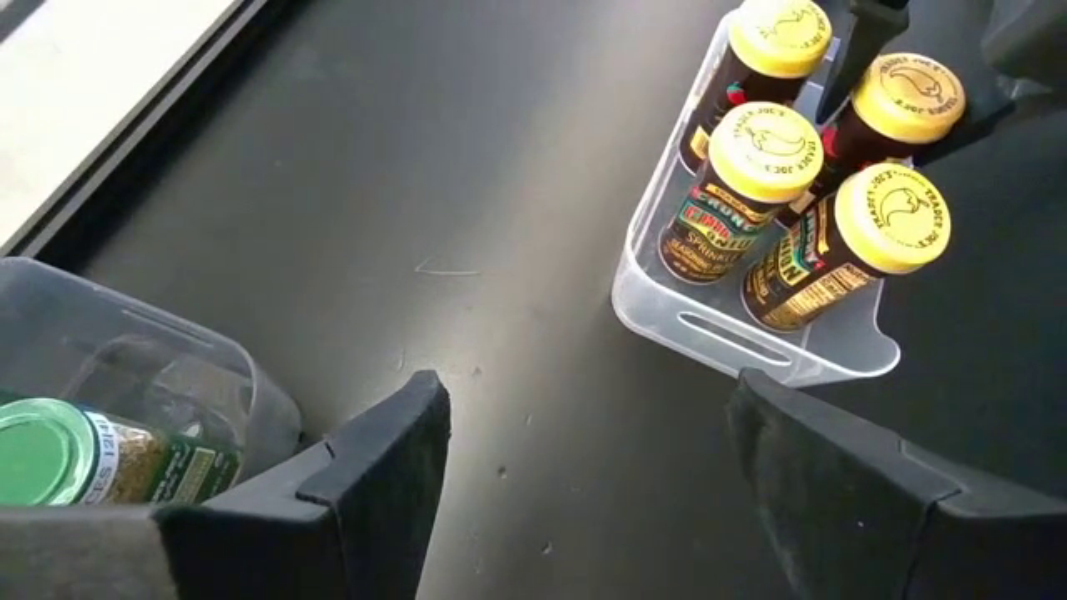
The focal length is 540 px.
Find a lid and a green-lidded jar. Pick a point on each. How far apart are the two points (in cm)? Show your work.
Lid: pixel (891, 210), depth ≈ 23.2 cm
Green-lidded jar: pixel (84, 457), depth ≈ 17.5 cm
Gap in the image plane ≈ 31.6 cm
Depth gap = 23.2 − 17.5 = 5.7 cm
Straight-line distance = √(gap in the image plane² + depth gap²) = √(31.6² + 5.7²) = 32.1 cm
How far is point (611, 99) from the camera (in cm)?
38.7
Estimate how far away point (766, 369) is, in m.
0.28
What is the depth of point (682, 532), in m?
0.29
